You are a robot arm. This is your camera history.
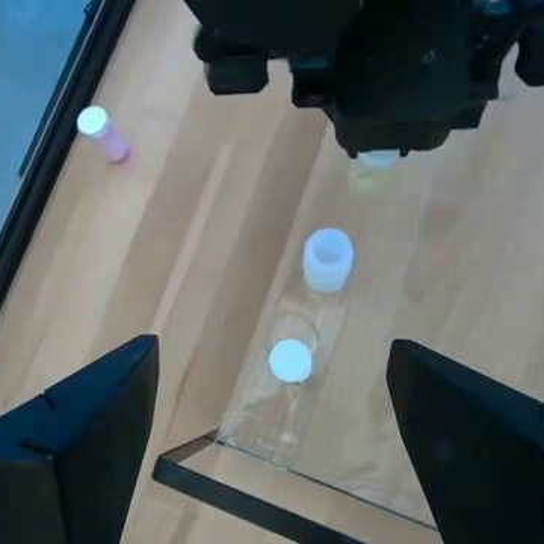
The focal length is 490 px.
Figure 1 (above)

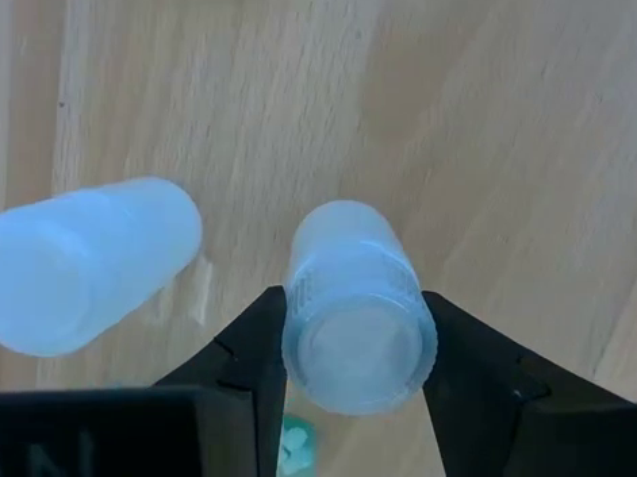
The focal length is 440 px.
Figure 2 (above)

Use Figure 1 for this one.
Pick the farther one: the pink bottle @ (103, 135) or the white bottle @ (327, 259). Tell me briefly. The pink bottle is further away.
